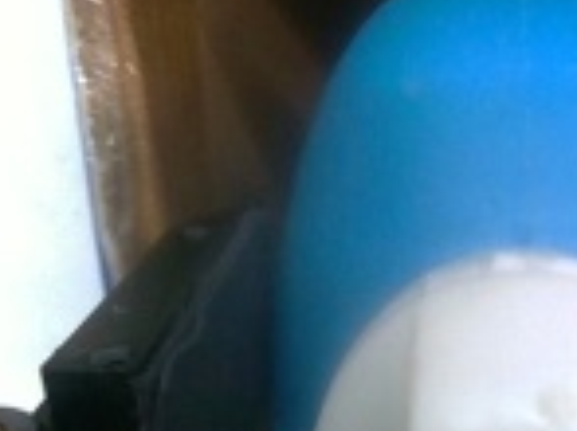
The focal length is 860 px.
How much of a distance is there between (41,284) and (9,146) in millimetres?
45

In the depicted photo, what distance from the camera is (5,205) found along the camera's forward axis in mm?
292

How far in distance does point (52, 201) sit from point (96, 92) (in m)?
0.199

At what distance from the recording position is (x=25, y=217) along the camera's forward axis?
29.1 centimetres

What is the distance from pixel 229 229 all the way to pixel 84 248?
0.671 ft

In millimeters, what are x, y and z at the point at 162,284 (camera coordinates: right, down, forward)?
(-11, 6, 80)

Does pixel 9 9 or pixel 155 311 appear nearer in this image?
pixel 155 311

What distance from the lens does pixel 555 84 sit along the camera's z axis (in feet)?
0.232

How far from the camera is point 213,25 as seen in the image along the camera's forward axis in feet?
0.416

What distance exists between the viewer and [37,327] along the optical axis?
0.964 ft

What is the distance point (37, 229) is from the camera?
0.290m

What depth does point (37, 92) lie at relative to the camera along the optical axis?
28.6cm

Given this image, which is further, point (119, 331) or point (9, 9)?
point (9, 9)

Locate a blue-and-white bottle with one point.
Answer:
(520, 268)

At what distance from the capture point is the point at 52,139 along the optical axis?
0.937 ft

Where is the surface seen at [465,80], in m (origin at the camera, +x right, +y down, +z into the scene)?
(0.015, -0.012, 0.073)

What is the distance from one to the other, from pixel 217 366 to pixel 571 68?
1.62 inches
